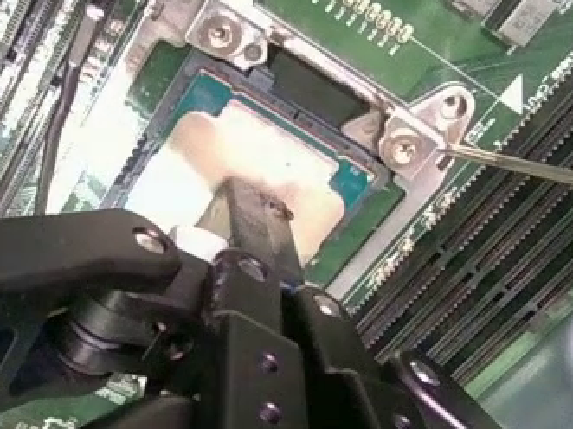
Estimate the true distance between the cpu at pixel (227, 142) and point (445, 64). Give it in centimeters. Use a full sentence. Answer: The actual distance between the cpu at pixel (227, 142) and point (445, 64) is close to 4.9 centimeters.
Where along the depth axis is point (146, 49), counting from the camera in centimeters? Use a full sentence. Answer: In this image, the depth of point (146, 49) is roughly 14.4 centimeters.
Hey, which is nearer the camera, the cpu at pixel (227, 142) or point (130, 225)? Use a full sentence. Answer: Of the cpu at pixel (227, 142) and point (130, 225), the camera is closer to point (130, 225).
Need depth of point (499, 28) from the camera. Give it in centimeters. Use a full sentence. Answer: Along the camera's viewing axis, point (499, 28) is 14.5 centimeters out.
how far is point (151, 175) from point (447, 128) in real life
Give it in centimeters. Use a full sentence. Answer: A string stretched from point (447, 128) to point (151, 175) would measure 6.6 centimeters.
Can you measure point (130, 225) to point (154, 184) in centimeters? Use a full sentence. Answer: The distance from point (130, 225) to point (154, 184) is 4.3 centimeters.
Please tell me the depth of point (445, 64) as seen from the camera. Give it in centimeters. Use a full sentence. Answer: From the lens, point (445, 64) is about 15.3 centimeters away.
